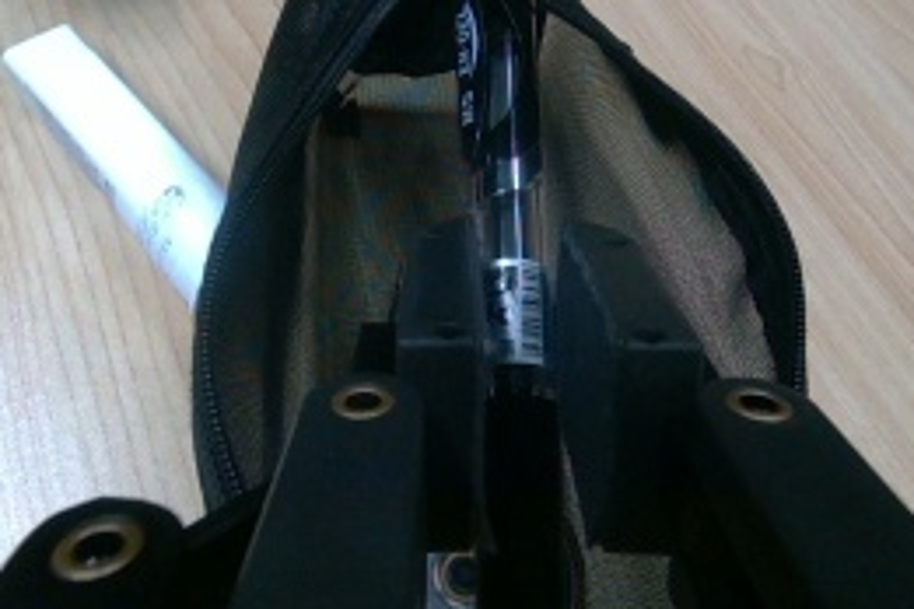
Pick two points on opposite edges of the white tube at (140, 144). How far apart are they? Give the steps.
Actual size ≈ 1.9 cm
Edge pixels: (99, 176), (163, 127)
Apparent size = √((163 - 99)² + (176 - 127)²) = 81 px
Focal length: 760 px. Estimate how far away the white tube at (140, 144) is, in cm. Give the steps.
Depth = focal length · actual size / apparent size = 760 · 1.9 / 81 = 17.8 cm
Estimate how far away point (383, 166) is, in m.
0.21
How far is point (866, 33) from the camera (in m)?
0.28
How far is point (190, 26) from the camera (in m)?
0.23
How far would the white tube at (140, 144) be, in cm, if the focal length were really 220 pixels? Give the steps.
Depth = focal length · actual size / apparent size = 220 · 1.9 / 81 = 5.2 cm
